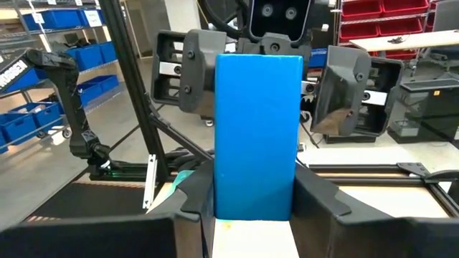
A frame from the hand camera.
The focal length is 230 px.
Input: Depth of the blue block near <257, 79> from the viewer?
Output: 3.1 in.
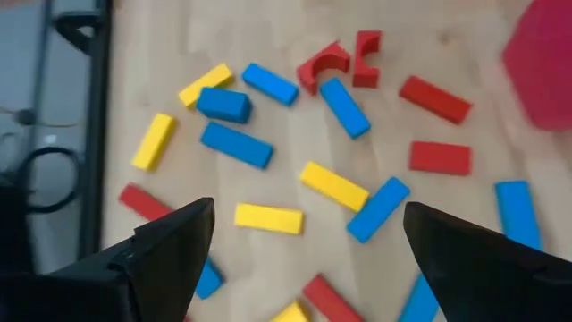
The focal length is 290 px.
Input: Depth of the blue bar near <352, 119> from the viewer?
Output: 13.2 in.
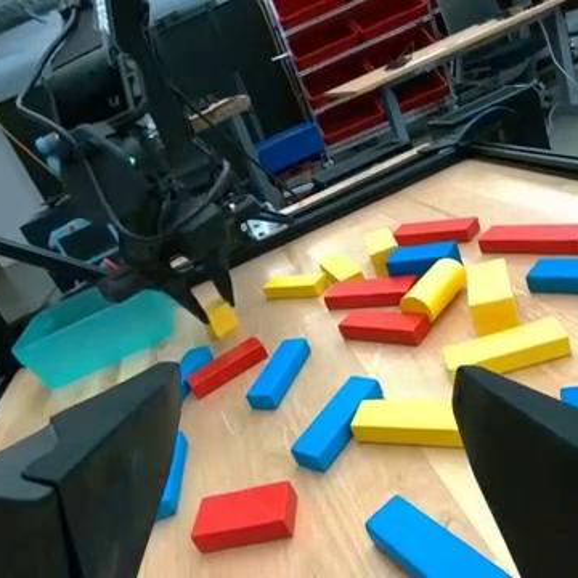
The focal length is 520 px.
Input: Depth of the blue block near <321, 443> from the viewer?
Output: 13.1 in.
